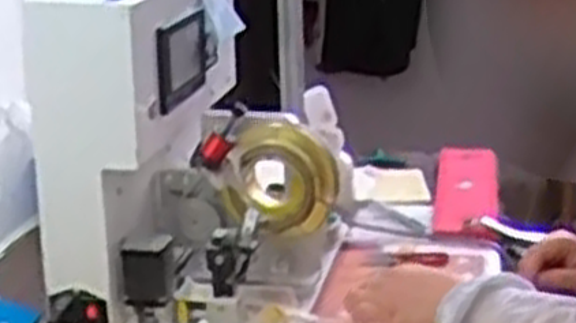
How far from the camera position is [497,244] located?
48.49 inches

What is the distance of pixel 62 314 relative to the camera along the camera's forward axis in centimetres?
102.5

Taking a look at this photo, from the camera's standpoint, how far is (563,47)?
1.012 m

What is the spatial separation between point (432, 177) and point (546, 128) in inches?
14.76

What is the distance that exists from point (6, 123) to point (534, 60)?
0.592 metres

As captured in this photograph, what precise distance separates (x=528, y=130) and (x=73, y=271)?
47.9 cm

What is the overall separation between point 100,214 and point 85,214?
0.014 metres

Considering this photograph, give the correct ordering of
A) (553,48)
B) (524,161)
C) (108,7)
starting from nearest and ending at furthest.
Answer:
(108,7)
(553,48)
(524,161)

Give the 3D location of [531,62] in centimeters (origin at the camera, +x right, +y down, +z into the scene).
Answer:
(24.6, -10.1, 109.5)

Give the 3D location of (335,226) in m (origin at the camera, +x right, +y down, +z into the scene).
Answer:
(0.053, 0.074, 1.226)

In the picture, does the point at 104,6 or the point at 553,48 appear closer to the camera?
the point at 104,6

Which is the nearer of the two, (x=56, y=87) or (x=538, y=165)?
(x=56, y=87)

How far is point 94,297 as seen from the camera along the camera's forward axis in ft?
3.354

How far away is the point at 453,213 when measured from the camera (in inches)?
53.23

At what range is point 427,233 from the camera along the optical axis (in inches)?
49.00

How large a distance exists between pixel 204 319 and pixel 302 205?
0.462 ft

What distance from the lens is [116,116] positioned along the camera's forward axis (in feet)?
3.127

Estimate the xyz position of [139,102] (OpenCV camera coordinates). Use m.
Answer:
(-0.129, -0.051, 0.962)

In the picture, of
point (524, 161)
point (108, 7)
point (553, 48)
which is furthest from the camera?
point (524, 161)

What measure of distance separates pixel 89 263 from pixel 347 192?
402 millimetres

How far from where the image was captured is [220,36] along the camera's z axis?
1142 mm

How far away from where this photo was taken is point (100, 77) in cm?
94.4
